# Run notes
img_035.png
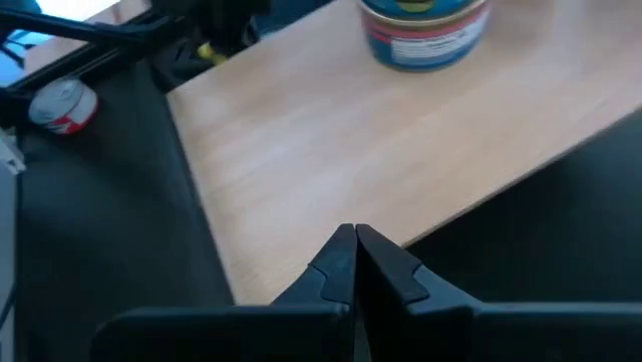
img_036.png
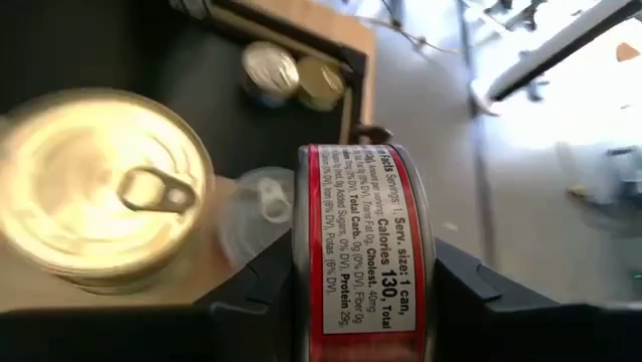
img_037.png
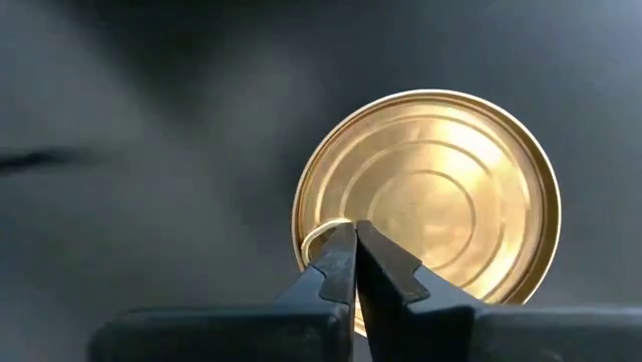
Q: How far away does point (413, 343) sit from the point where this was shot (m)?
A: 0.054 m
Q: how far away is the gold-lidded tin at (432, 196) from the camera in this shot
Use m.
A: 0.121 m
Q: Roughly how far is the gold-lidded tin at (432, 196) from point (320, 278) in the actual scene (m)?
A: 0.068 m
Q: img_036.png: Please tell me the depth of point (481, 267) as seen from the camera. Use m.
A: 0.072 m
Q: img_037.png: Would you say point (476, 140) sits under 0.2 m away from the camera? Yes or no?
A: yes
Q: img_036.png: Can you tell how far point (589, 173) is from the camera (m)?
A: 2.481 m
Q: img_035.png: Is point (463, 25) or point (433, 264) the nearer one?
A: point (463, 25)
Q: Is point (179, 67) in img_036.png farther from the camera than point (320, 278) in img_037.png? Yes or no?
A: yes
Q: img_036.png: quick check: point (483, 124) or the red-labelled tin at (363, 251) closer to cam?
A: the red-labelled tin at (363, 251)
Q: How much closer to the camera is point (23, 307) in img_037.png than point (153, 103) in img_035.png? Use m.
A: 0.346 m
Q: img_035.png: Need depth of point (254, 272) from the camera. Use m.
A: 0.181 m
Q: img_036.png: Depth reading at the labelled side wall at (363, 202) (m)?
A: 0.082 m
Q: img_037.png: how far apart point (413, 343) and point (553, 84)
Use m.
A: 0.109 m
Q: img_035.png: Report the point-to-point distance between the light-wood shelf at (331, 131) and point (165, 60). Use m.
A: 0.430 m
